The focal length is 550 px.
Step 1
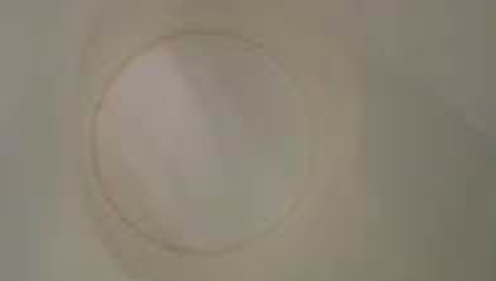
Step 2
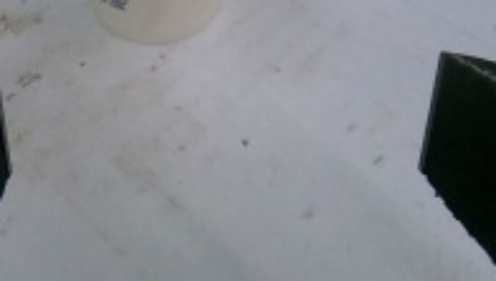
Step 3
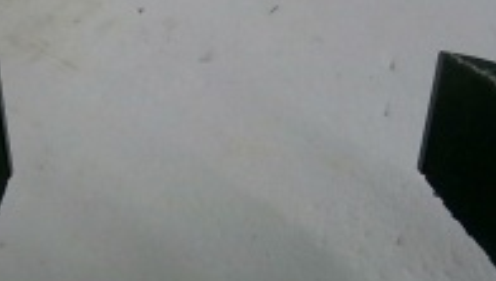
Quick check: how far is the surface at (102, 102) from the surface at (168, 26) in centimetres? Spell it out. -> four centimetres
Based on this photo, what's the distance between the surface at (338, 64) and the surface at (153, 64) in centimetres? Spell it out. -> six centimetres
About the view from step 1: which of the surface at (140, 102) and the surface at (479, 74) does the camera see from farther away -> the surface at (140, 102)
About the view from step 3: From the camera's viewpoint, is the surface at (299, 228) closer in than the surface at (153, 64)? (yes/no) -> yes
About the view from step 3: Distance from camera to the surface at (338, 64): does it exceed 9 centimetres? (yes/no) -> yes
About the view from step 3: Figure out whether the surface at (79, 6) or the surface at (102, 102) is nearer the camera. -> the surface at (102, 102)
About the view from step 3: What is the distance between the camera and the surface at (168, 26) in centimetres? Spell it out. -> eighteen centimetres
